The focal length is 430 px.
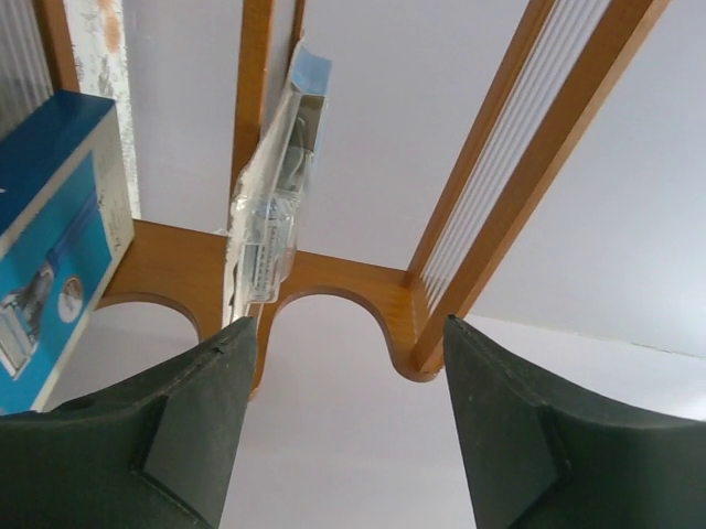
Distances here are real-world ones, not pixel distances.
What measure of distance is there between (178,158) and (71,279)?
25.9 centimetres

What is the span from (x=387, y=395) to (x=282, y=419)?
117 mm

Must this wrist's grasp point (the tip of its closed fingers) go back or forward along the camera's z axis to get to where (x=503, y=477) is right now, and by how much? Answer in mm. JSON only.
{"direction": "back", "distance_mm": 62}

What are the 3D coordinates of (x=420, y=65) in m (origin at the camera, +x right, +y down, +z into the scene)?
(0.062, -0.189, 0.399)

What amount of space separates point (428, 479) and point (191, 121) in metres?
0.43

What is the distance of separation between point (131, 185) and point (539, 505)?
49.5cm

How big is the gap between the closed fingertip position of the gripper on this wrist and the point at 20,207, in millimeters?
157

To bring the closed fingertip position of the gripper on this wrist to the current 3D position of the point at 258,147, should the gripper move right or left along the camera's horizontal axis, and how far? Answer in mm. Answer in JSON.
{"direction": "left", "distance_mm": 29}

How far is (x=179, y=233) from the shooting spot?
1.176 feet

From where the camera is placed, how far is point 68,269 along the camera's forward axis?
9.65 inches

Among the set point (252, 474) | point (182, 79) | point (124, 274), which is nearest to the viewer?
point (124, 274)

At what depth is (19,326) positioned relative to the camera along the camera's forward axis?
8.02 inches

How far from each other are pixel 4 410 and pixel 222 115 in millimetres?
333

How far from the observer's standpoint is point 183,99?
1.417ft

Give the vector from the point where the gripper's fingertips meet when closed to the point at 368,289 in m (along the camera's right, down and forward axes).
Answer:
(0.015, -0.002, 0.219)

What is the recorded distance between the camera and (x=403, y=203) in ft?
1.63

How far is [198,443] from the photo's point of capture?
0.09 meters

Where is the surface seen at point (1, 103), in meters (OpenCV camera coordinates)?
(-0.188, -0.089, 0.229)

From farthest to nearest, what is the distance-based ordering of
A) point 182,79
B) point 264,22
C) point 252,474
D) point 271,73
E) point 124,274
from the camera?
1. point 182,79
2. point 252,474
3. point 124,274
4. point 271,73
5. point 264,22

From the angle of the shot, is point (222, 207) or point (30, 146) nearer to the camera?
point (30, 146)

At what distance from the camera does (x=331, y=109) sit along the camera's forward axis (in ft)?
1.41

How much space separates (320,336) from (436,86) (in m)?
0.29

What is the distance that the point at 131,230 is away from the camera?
1.097 ft

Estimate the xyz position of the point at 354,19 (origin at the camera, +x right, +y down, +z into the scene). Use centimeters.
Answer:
(0.1, -22.0, 37.8)

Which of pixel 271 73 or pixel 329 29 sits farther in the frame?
pixel 329 29

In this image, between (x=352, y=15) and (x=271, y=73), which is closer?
(x=271, y=73)

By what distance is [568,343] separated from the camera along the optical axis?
24.66 inches
